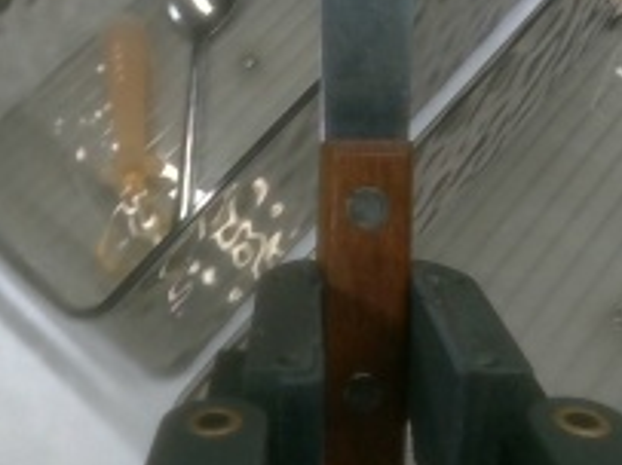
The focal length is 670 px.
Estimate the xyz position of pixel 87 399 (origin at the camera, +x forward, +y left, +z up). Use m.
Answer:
(0.243, 0.083, -0.062)

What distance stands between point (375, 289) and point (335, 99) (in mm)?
24

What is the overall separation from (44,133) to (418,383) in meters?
0.259

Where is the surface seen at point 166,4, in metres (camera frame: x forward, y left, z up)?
(0.320, 0.068, 0.108)

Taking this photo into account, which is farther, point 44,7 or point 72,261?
point 44,7

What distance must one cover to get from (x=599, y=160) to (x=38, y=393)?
9.24 inches

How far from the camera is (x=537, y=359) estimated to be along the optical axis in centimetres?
23.4

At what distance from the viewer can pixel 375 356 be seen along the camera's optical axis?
8.5cm

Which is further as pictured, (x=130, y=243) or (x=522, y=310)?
(x=130, y=243)

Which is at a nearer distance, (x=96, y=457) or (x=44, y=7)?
(x=96, y=457)

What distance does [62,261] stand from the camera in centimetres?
26.7

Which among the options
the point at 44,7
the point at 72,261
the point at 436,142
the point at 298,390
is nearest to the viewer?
the point at 298,390

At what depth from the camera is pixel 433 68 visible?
267 millimetres

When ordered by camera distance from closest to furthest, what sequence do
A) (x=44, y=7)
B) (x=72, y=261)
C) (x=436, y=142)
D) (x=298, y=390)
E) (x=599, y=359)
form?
(x=298, y=390) → (x=436, y=142) → (x=599, y=359) → (x=72, y=261) → (x=44, y=7)

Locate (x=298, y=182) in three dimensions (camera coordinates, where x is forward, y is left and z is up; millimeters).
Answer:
(227, 4, 17)

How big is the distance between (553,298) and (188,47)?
19.3 centimetres

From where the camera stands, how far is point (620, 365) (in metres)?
0.231

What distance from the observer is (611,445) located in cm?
6.2

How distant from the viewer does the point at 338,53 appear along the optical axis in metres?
0.085

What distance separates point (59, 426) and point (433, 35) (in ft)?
0.651

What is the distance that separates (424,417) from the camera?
0.079 meters

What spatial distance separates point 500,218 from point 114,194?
0.157m

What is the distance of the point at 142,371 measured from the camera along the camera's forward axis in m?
0.246
